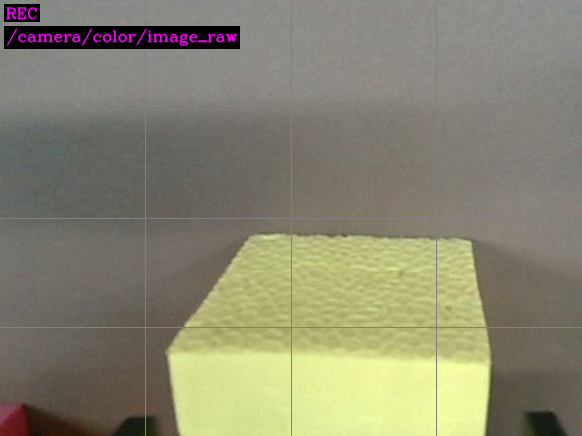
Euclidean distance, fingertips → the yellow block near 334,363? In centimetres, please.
5.5
